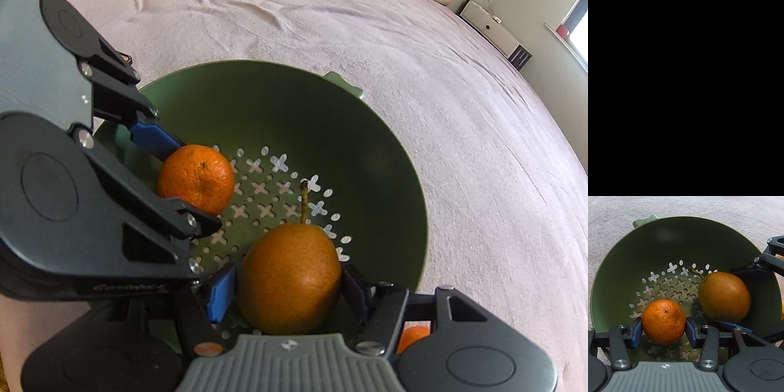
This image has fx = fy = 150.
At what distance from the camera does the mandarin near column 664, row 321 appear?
128 mm.
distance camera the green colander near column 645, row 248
178 mm.
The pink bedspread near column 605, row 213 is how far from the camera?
290 mm.
